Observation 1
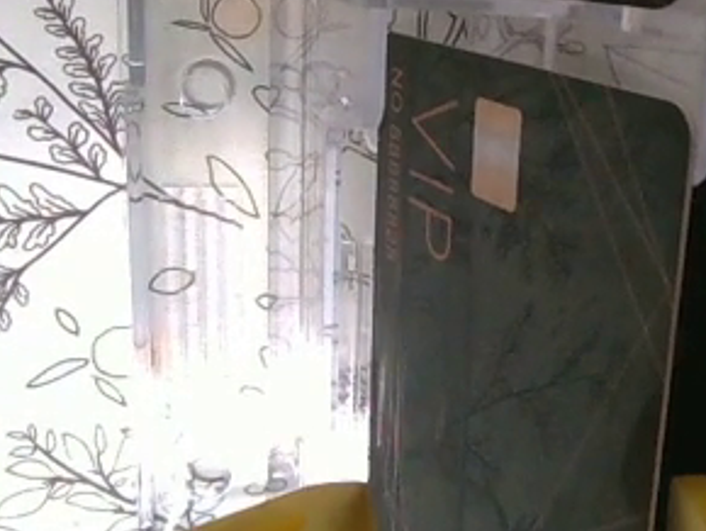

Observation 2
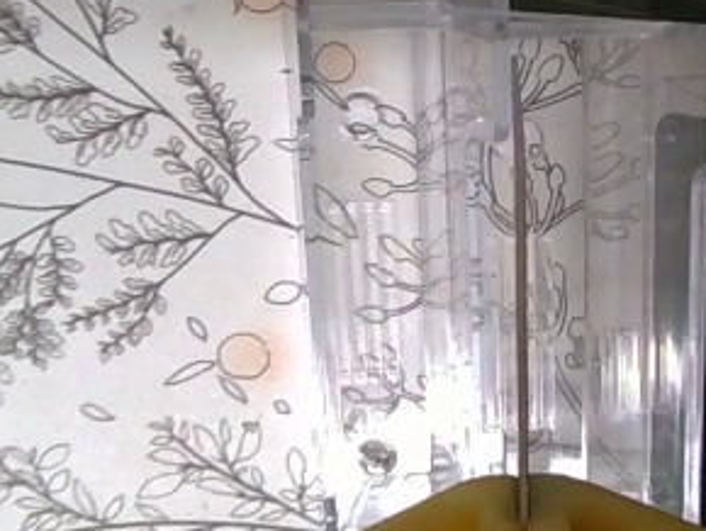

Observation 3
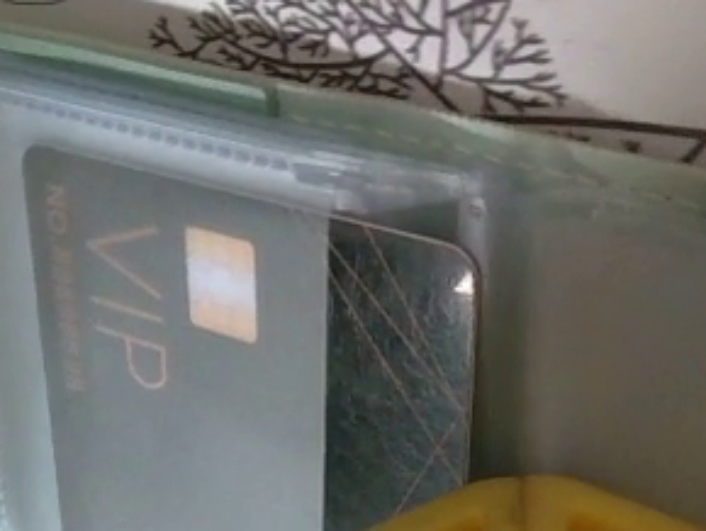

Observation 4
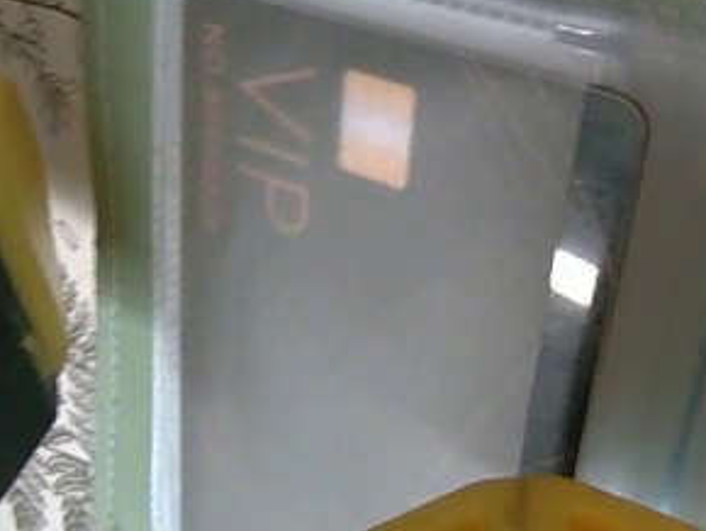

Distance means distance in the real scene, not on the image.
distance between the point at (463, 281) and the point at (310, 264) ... 23 millimetres
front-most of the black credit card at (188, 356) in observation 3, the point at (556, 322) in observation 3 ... the point at (556, 322) in observation 3
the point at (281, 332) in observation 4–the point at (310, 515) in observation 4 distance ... 27 millimetres
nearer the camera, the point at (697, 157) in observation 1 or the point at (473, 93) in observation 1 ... the point at (697, 157) in observation 1
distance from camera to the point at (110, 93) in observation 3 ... 108 millimetres
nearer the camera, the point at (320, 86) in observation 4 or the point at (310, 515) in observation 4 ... the point at (320, 86) in observation 4
